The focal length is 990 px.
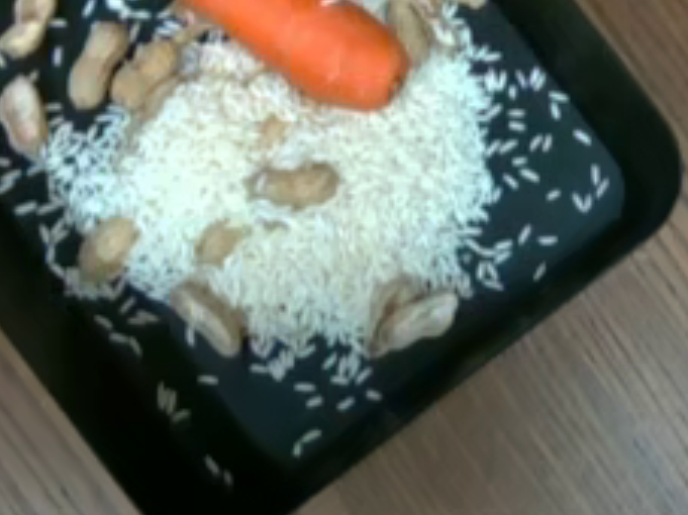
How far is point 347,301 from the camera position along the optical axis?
0.317 metres

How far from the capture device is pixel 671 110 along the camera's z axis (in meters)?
0.316

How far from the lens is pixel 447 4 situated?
323 mm

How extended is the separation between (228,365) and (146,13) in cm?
11.4

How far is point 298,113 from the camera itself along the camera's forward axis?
32.0 centimetres

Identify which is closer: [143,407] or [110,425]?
[110,425]

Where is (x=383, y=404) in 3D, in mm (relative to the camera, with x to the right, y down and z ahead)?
(14, 47, 317)

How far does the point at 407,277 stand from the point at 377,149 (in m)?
0.041

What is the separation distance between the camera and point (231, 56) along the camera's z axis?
324 millimetres

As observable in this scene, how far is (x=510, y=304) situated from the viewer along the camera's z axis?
31.5 centimetres

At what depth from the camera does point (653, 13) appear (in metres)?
0.320

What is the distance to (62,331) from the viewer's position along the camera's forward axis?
322 mm

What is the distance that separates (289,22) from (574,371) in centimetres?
13.9

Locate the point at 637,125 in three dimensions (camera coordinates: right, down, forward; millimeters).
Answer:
(92, -41, 297)

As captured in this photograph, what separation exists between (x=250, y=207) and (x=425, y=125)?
0.060m

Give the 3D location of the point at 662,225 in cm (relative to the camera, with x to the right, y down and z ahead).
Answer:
(9.6, -1.0, 28.5)

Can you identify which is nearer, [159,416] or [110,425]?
[110,425]

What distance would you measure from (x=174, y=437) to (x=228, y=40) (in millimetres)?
126

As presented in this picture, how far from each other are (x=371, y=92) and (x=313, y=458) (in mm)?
116

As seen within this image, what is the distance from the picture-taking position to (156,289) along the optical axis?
32.7 centimetres
